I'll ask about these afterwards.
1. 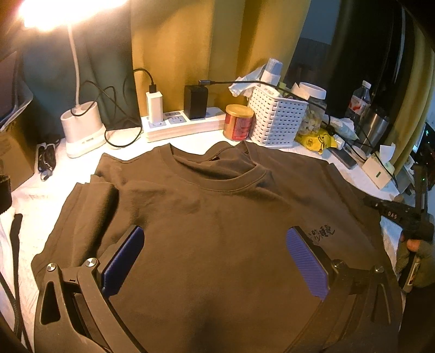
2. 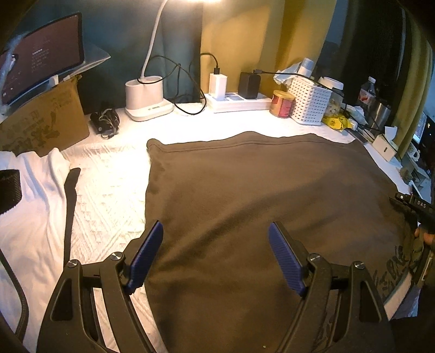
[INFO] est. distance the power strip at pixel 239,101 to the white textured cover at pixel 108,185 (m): 0.326
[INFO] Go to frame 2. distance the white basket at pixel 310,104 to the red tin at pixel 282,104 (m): 0.075
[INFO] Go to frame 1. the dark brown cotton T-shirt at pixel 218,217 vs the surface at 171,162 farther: surface at 171,162
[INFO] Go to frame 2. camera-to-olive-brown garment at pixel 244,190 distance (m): 0.190
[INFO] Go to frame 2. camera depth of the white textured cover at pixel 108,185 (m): 0.189
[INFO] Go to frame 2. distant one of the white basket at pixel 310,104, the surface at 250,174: white basket at pixel 310,104
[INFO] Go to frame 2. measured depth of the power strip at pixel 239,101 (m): 0.363
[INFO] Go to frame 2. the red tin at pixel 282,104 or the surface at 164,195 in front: surface at 164,195
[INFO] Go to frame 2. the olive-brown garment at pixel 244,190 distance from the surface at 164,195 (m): 0.090
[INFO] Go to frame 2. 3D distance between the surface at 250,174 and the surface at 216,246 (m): 0.104
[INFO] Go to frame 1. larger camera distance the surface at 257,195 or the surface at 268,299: surface at 257,195
